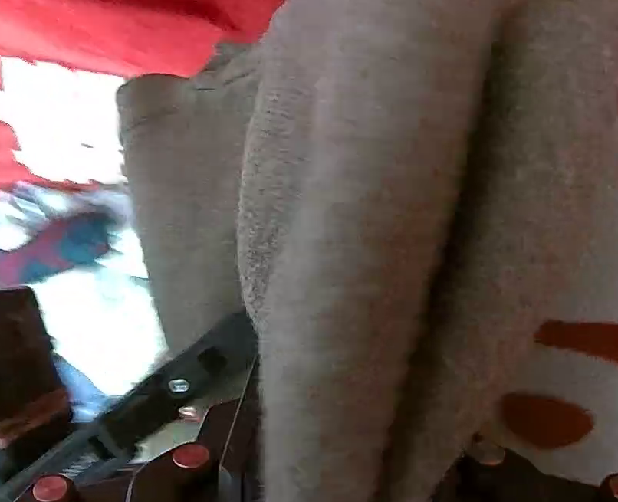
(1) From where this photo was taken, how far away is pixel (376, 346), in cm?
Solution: ~7.4cm
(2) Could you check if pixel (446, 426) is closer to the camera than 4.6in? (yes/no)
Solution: yes
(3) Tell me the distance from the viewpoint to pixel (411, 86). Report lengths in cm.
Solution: ~6.8cm
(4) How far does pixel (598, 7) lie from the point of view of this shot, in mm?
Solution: ~67mm
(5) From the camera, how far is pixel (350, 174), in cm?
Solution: ~7.2cm
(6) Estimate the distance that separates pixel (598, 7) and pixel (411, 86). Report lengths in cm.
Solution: ~4.3cm
